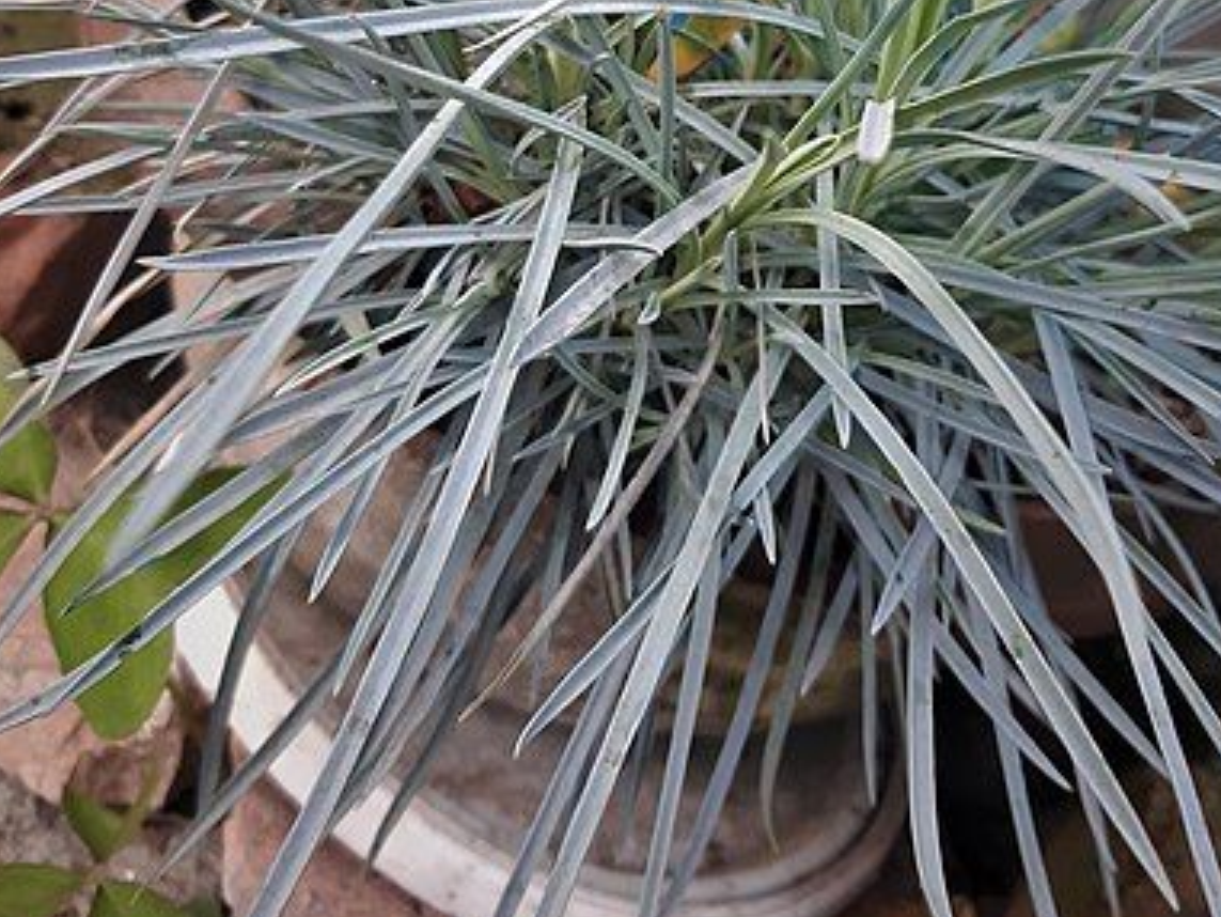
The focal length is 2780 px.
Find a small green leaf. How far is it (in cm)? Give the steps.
Location: (126, 610)
Opposite edges: (81, 706), (216, 469)
Apparent span = sqrt((216 - 81)^2 + (706 - 469)^2) = 273 px
Physical span: about 5.9 cm
Distance from the camera = focal length * physical span / apparent span = 2780 * 5.9 / 273 = 60.1 cm
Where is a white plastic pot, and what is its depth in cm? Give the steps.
Location: (607, 899)
Opposite edges: (184, 662), (857, 892)
Apparent span = sqrt((857 - 184)^2 + (892 - 662)^2) = 711 px
Physical span: about 17.9 cm
Distance from the camera = focal length * physical span / apparent span = 2780 * 17.9 / 711 = 70.0 cm
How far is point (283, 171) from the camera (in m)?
0.655
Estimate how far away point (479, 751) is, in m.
0.684
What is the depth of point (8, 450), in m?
0.620
